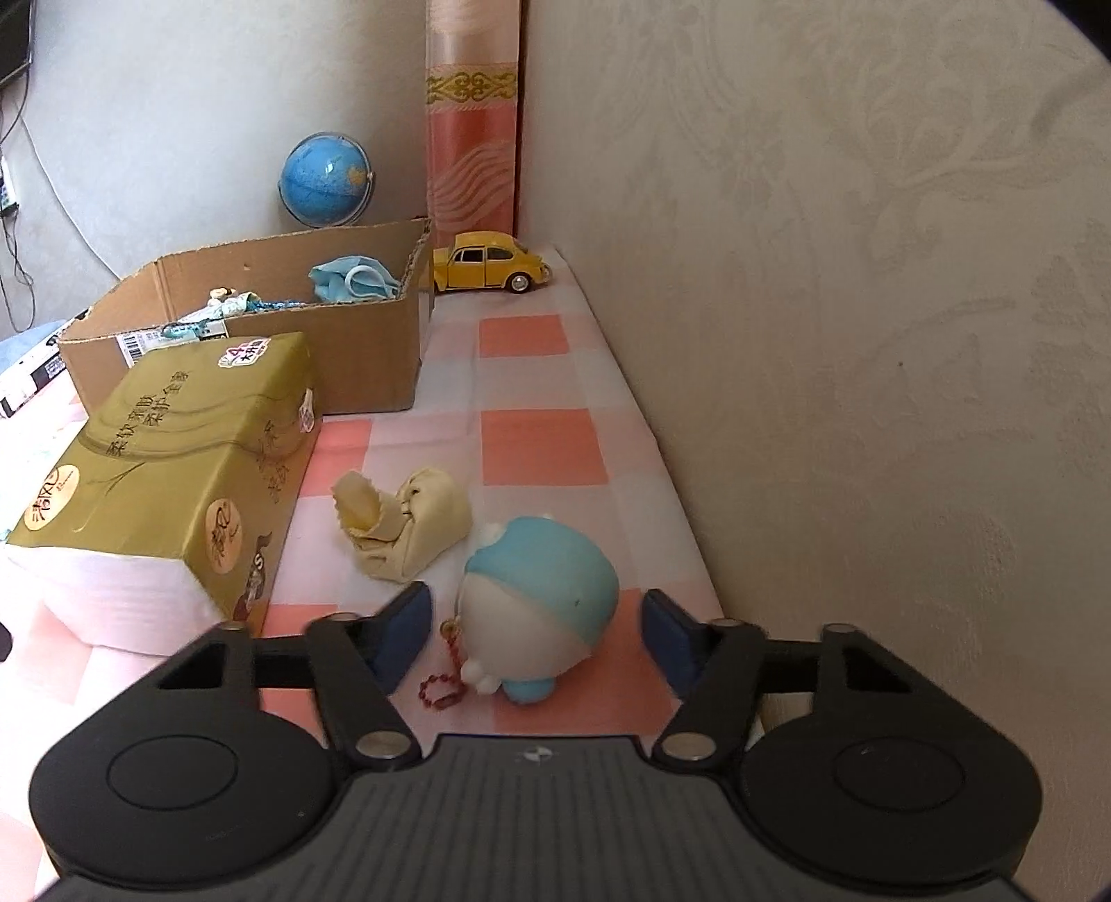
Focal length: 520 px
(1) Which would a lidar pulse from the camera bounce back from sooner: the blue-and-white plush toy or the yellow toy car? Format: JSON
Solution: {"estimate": "the blue-and-white plush toy"}
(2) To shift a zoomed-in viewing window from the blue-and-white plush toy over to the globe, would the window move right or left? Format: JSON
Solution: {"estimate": "left"}
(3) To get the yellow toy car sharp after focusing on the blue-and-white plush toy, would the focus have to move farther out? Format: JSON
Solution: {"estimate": "yes"}
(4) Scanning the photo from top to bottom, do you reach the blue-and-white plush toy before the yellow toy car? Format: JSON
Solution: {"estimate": "no"}
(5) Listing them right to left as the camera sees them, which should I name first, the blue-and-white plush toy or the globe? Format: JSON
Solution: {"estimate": "the blue-and-white plush toy"}
